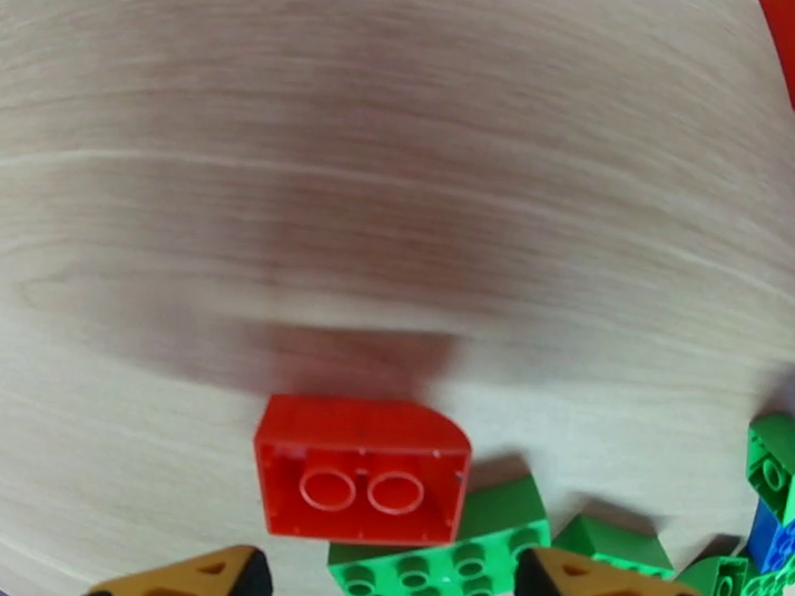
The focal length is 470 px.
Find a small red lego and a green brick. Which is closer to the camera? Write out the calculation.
Small red lego: pixel (352, 470), depth ~ 10.2 cm
Green brick: pixel (386, 580), depth ~ 12.2 cm
Compare the depths: 10.2 < 12.2
Closer: small red lego
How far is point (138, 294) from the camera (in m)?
0.108
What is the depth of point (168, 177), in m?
0.096
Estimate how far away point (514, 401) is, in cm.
12.0
